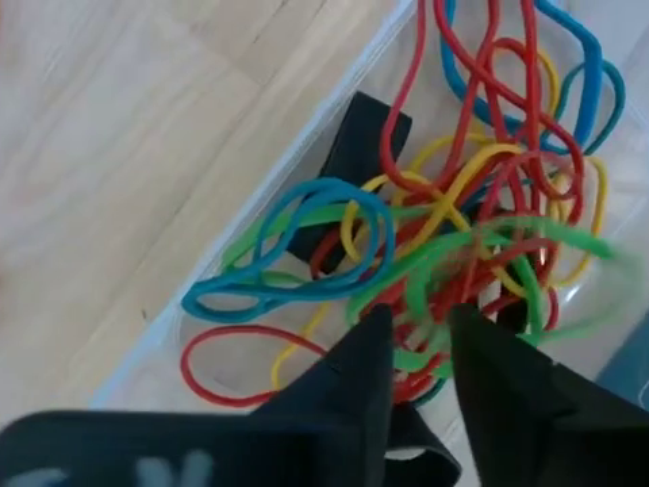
[INFO] point 500,25 camera depth (inches): 5.4
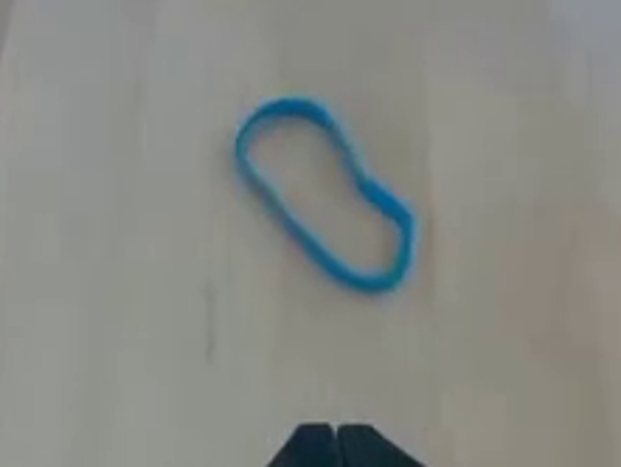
[INFO] point 37,386 camera depth (inches): 9.5
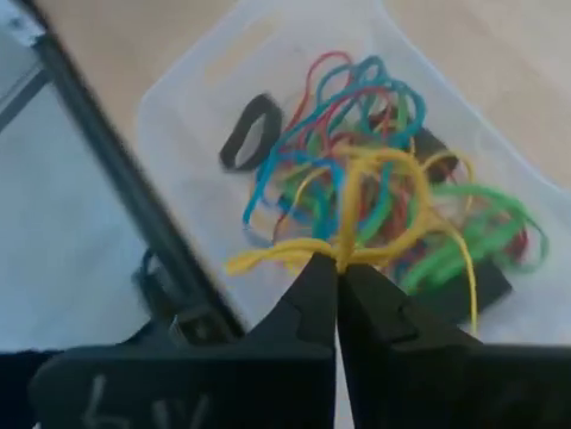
[INFO] point 292,68 camera depth (inches): 10.6
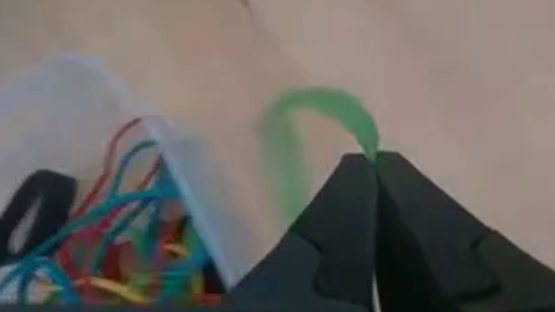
[INFO] point 463,145 camera depth (inches): 10.4
